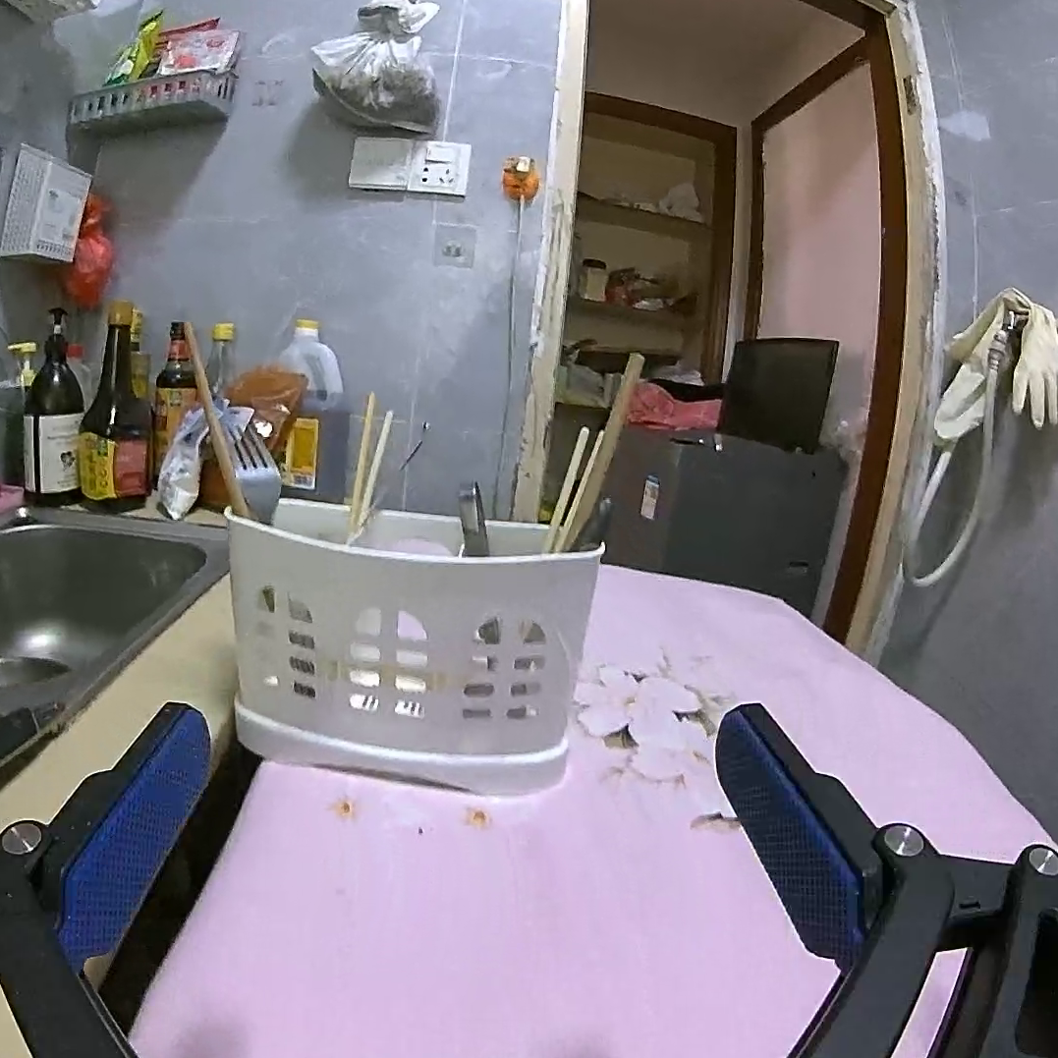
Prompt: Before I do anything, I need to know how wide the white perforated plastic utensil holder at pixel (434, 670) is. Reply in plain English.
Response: Around 0.175 m, I'd say.

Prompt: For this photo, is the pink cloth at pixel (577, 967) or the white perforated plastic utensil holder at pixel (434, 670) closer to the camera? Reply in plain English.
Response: the pink cloth

